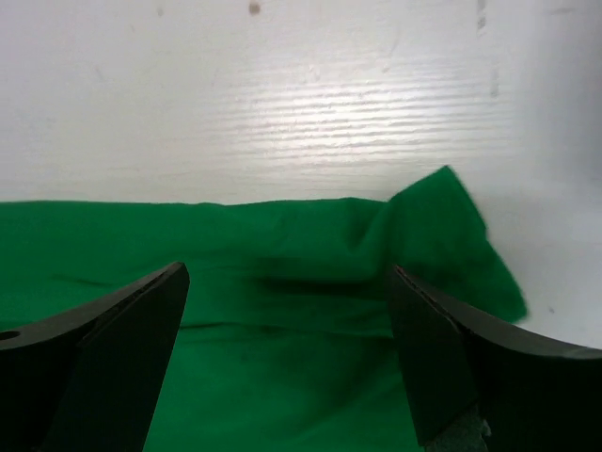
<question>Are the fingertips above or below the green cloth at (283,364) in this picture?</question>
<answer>Above.</answer>
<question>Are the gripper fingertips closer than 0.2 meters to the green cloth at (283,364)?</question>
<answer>Yes.</answer>
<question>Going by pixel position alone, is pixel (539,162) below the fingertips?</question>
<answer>No.</answer>
